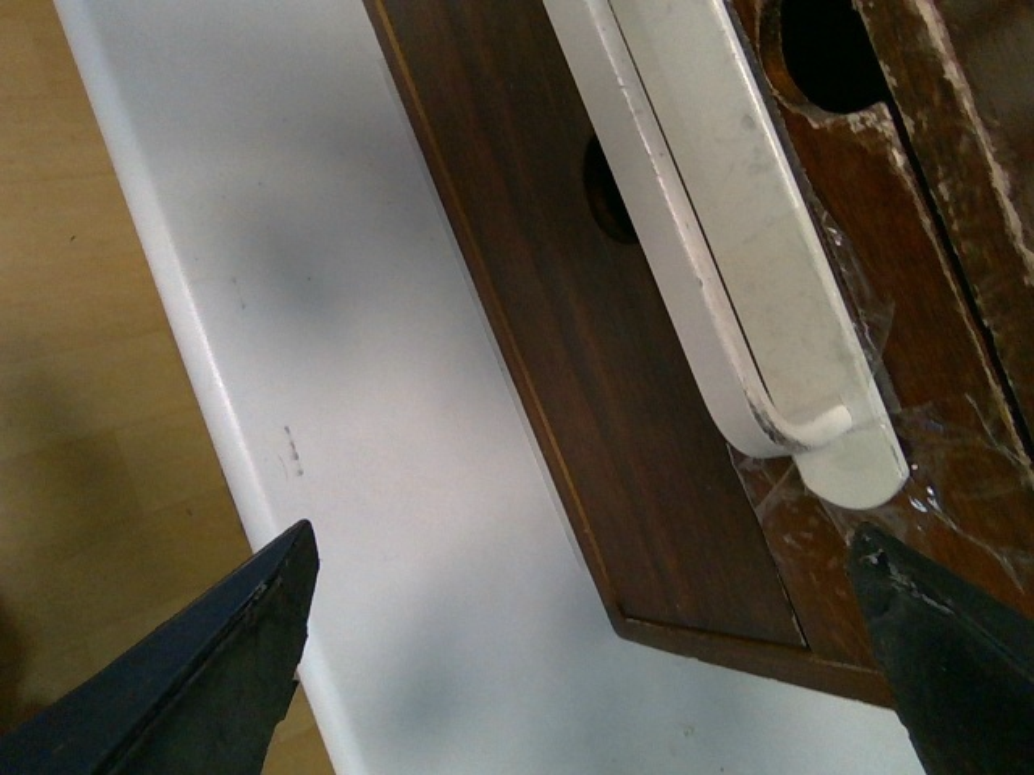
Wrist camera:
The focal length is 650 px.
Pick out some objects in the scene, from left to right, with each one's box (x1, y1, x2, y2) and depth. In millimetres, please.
- dark brown wooden box: [367, 0, 1034, 704]; 236 mm
- white plastic handle: [546, 0, 906, 509]; 165 mm

